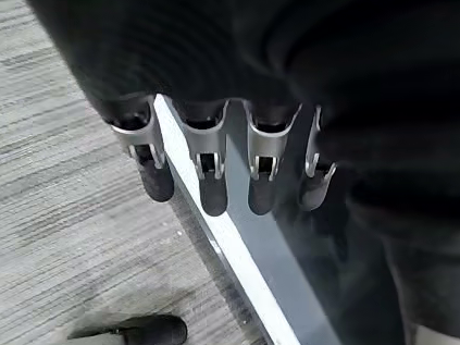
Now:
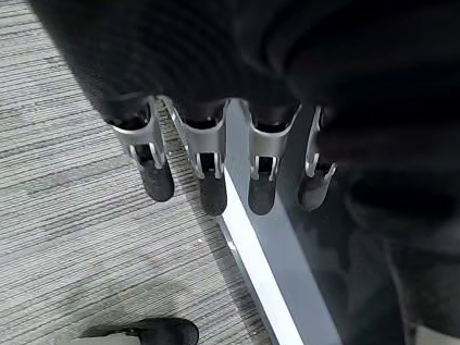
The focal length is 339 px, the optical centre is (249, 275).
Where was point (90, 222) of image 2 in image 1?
[65, 224]
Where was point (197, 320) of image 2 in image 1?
[184, 314]
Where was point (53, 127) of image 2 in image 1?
[17, 131]
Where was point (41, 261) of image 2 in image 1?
[18, 268]
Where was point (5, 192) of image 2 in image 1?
out of view
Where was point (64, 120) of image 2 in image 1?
[27, 122]
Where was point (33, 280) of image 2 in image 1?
[11, 287]
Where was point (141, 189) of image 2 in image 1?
[115, 187]
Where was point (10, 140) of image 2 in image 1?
out of view
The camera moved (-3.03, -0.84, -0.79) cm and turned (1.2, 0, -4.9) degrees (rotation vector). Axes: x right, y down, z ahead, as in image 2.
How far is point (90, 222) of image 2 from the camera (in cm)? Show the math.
In image 1: (65, 224)
Lens distortion: small
Without the rotation = (65, 224) rotated by (-1.2, 0, 4.9) degrees = (70, 216)
Parallax in x = 70 - 90 = -20 px
Pixels from centre = 70 - 249 = -179 px
Depth = (focal length * move right - pixels from centre * move ahead) / parallax = (339 * (-3.03) - (-179) * (-0.79)) / (-20) = (-1027.17 - 141.41) / (-20) = -1168.58 / (-20) = 58.4 cm
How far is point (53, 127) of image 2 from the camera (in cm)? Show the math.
In image 1: (17, 131)
Lens distortion: small
Without the rotation = (17, 131) rotated by (-1.2, 0, 4.9) degrees = (32, 120)
Parallax in x = 32 - 53 = -21 px
Pixels from centre = 32 - 249 = -217 px
Depth = (focal length * move right - pixels from centre * move ahead) / parallax = (339 * (-3.03) - (-217) * (-0.79)) / (-21) = (-1027.17 - 171.43) / (-21) = -1198.6 / (-21) = 57.1 cm
